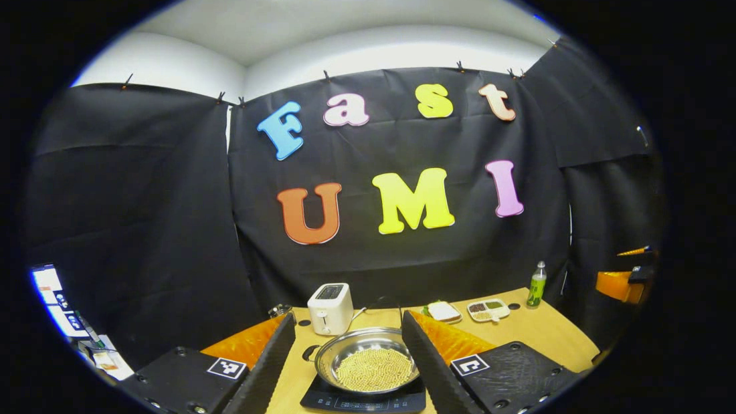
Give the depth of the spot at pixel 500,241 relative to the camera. The depth is 871 mm.
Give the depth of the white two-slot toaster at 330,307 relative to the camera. The depth is 608 mm.
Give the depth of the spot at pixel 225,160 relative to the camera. The depth is 947 mm.
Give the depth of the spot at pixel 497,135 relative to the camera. The depth is 898 mm.
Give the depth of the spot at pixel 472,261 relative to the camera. The depth is 879 mm.
